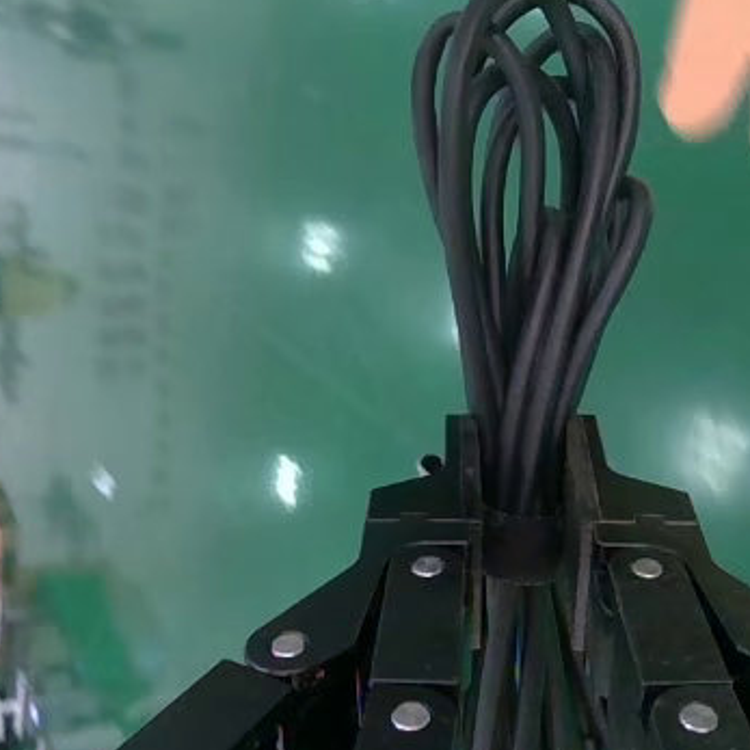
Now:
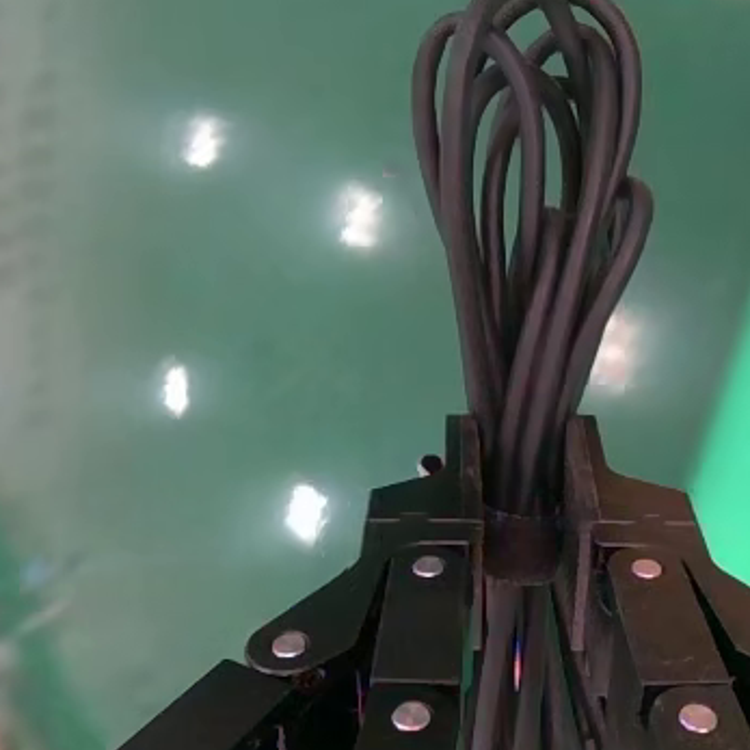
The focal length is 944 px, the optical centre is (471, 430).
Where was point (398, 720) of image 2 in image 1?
on the gripper
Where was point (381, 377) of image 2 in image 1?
hidden
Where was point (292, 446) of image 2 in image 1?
hidden
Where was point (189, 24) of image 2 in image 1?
[373, 177]
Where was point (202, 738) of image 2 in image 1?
on the gripper
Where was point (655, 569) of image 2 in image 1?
on the gripper
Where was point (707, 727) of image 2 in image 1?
on the gripper
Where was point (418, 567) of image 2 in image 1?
on the gripper
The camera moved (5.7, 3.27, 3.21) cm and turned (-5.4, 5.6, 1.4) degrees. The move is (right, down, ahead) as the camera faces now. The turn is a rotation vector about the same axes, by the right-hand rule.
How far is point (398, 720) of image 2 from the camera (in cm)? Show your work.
Same point in image 1: it moves with the camera, so can't triangulate
Depth by eye ≈ 9.5 cm
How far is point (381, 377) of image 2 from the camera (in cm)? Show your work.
Same point in image 1: hidden, so can't triangulate
Depth by eye ≈ 63.3 cm
